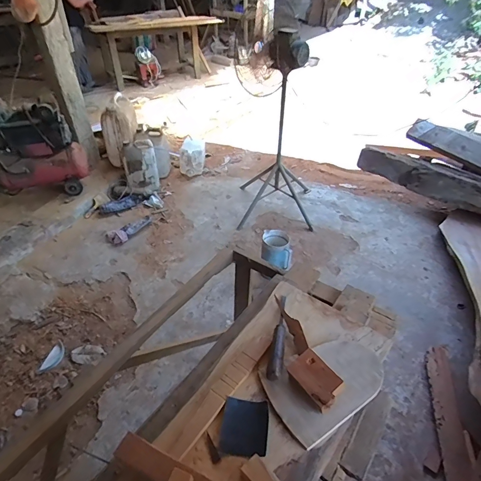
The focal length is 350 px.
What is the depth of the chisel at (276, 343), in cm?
77.6
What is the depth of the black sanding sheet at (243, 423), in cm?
64.3
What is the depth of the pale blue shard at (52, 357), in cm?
156.0
